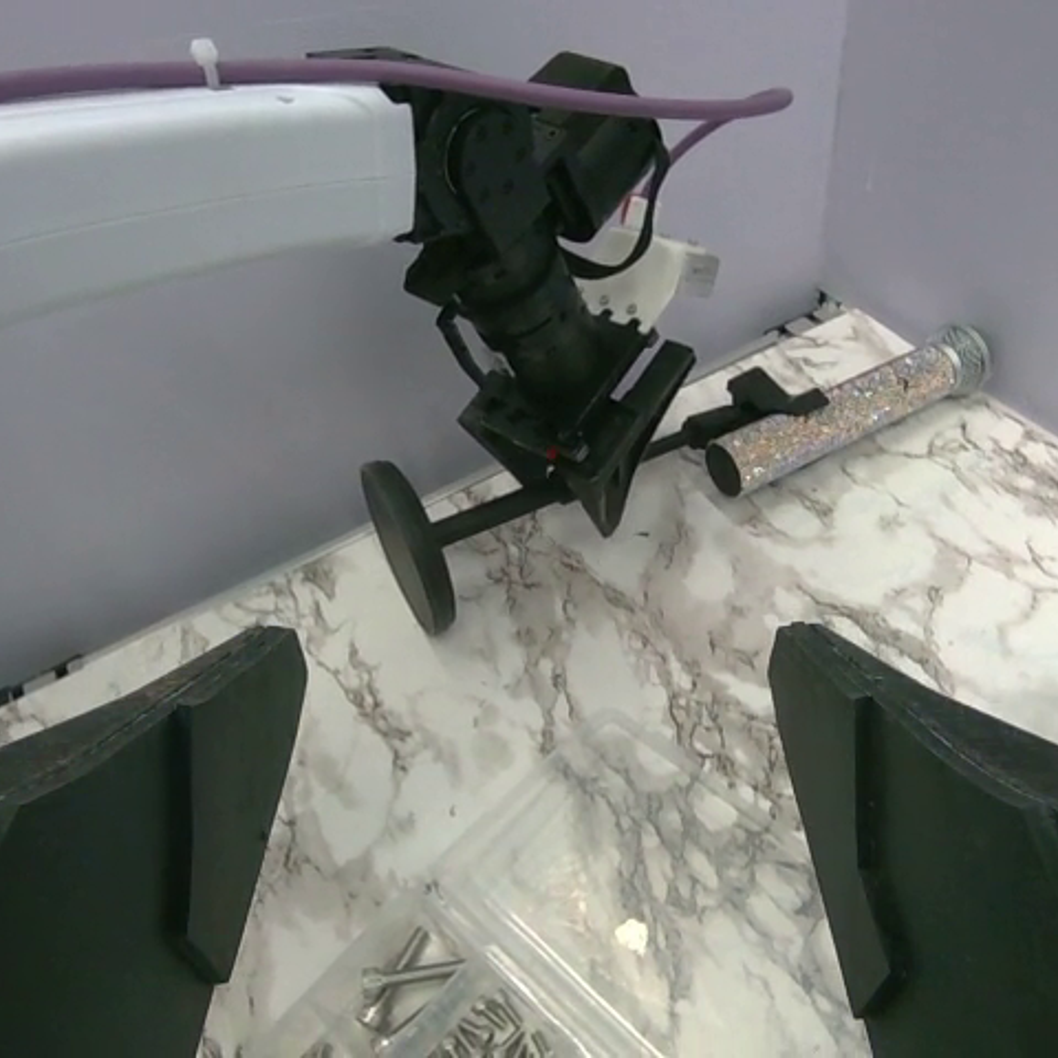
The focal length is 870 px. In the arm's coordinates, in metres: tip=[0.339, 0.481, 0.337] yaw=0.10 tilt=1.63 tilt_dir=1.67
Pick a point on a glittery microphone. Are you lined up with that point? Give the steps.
Glittery microphone: pixel (752, 457)
Going straight down, the gripper lands: below the picture
Offset right in the picture: about 0.099 m
Offset up in the picture: about 0.328 m
Picture right, in the arm's axes = (cos(yaw), sin(yaw)) = (cos(0.10), sin(0.10)) = (0.995, 0.100)
Picture up, in the arm's axes = (-sin(yaw), cos(yaw)) = (-0.100, 0.995)
Move = offset right * picture right + offset up * picture up = 0.099 * (0.995, 0.100) + 0.328 * (-0.100, 0.995) = (0.066, 0.336) m
Target = tip + move = (0.339, 0.481) + (0.066, 0.336) = (0.405, 0.817) m
Length of the move = sqrt(0.066^2 + 0.336^2) = 0.342 m
Lined up (within 0.02 m)? 0.342 >= 0.02, so no
